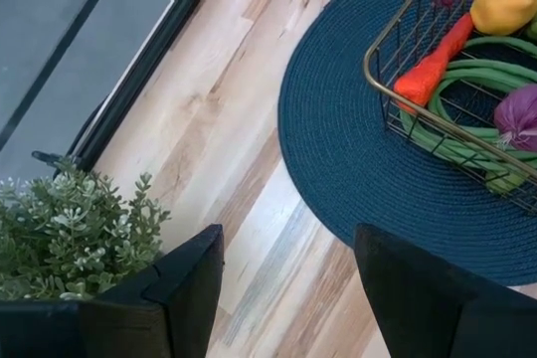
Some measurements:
1. The bushy plant at 47,237 is where the basket at 488,163 has to end up. Which way does it move, left or right?
Left
2. For reaching the bushy plant at 47,237, does the basket at 488,163 go up or down in the picture?
Down
3. If the gripper moves 3.1 in straight forward, do its fingertips undershoot the position level with the basket at 488,163?
Yes
